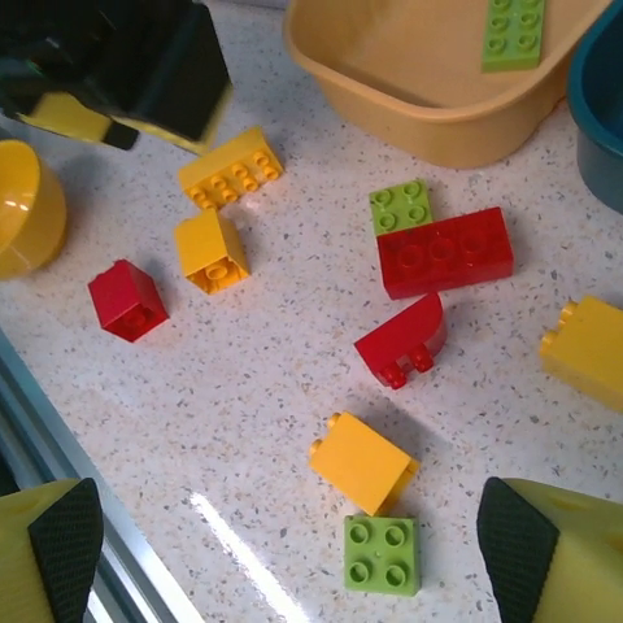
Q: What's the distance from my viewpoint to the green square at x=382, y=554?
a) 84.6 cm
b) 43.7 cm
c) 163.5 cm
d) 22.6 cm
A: d)
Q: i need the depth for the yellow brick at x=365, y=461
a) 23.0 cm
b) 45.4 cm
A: a)
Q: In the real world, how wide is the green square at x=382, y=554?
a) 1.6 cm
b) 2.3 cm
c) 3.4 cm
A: c)
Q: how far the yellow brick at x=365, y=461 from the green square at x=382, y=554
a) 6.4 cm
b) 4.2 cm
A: b)
